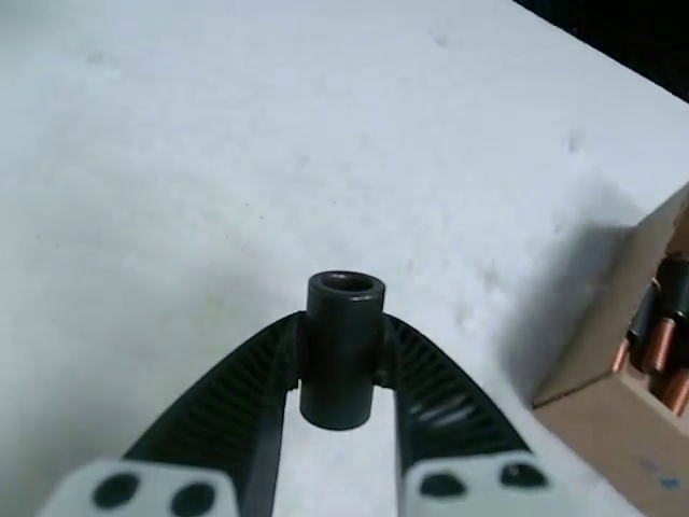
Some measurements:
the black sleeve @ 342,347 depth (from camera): 120 millimeters.
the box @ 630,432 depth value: 176 millimeters.
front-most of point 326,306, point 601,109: Point 326,306.
